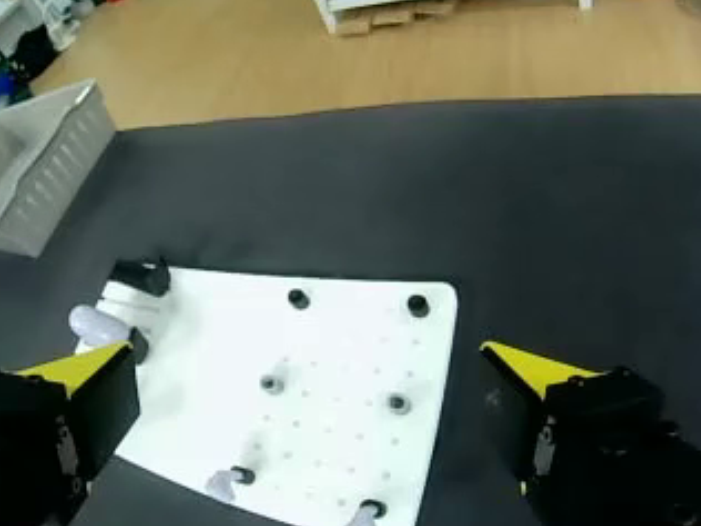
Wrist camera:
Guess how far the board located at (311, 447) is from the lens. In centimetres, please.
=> around 25.8 centimetres
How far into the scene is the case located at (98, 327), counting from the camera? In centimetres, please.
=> around 29.7 centimetres
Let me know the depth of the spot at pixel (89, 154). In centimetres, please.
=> around 52.3 centimetres
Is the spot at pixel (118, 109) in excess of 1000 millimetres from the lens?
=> yes
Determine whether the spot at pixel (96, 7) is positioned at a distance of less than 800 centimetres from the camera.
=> yes
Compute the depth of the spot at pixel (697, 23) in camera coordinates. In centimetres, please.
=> around 126.7 centimetres
